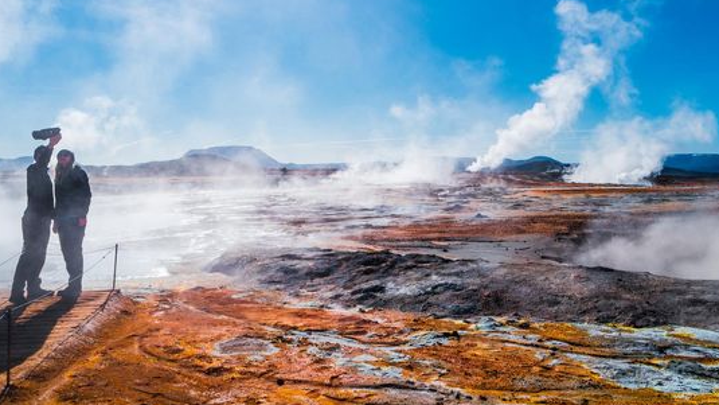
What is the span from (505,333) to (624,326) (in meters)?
1.70

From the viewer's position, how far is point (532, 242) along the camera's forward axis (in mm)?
14562

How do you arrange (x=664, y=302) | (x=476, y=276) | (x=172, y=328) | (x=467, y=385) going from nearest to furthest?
(x=467, y=385)
(x=172, y=328)
(x=664, y=302)
(x=476, y=276)

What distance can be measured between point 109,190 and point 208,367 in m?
48.6

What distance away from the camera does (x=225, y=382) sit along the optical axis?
4.28 m

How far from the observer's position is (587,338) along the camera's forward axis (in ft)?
19.6

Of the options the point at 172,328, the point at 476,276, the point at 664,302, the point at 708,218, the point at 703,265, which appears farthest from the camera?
the point at 708,218

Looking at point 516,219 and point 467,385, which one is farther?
point 516,219

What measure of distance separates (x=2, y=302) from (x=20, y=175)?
7393 centimetres

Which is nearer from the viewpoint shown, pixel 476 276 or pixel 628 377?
pixel 628 377

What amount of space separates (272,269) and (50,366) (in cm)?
598

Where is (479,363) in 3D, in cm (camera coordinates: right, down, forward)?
(125, 169, 501)

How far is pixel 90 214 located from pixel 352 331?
22952 mm

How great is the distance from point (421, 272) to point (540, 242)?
6.91 m

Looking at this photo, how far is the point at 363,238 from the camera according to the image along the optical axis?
16.0 m

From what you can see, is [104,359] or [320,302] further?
[320,302]

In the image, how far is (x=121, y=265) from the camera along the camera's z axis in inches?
449

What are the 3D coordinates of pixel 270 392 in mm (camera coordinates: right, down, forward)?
(-779, 1660, 4109)

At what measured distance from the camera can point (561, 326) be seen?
6574mm

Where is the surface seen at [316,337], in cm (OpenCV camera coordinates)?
(-54, 169, 589)

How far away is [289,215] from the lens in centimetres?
2397

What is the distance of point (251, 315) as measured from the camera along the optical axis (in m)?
7.03

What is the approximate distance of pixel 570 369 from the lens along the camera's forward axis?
4.85m
